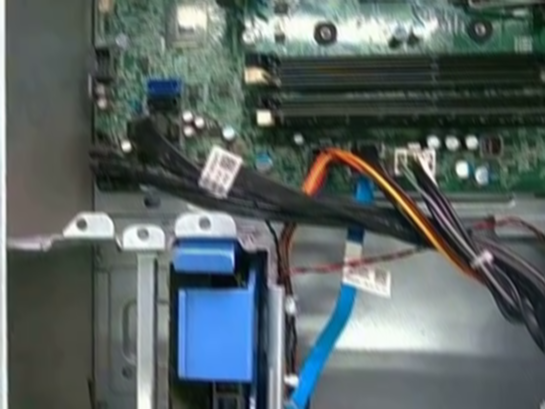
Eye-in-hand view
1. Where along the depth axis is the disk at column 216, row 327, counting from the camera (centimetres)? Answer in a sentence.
The estimated depth of the disk at column 216, row 327 from the camera is 17.0 centimeters.
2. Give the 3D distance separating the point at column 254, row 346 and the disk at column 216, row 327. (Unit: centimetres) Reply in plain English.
Straight-line distance, the point at column 254, row 346 to the disk at column 216, row 327: 1.3 centimeters.
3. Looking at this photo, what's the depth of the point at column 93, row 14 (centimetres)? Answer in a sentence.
The distance from the camera to the point at column 93, row 14 is 31.1 centimeters.
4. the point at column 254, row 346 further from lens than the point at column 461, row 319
No
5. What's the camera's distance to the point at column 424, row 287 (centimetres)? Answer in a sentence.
Seen from the camera, the point at column 424, row 287 lies at a depth of 33.0 centimeters.
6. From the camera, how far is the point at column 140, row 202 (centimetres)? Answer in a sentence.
The estimated depth of the point at column 140, row 202 from the camera is 31.7 centimeters.
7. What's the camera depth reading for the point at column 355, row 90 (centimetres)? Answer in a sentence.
Relative to the camera, the point at column 355, row 90 sits at a depth of 30.8 centimeters.
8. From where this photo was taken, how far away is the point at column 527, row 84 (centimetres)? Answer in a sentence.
The point at column 527, row 84 lies at roughly 30.3 centimeters from the camera.
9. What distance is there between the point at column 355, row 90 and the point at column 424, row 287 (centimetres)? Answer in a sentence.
The point at column 355, row 90 and the point at column 424, row 287 sit about 11.2 centimeters from each other.
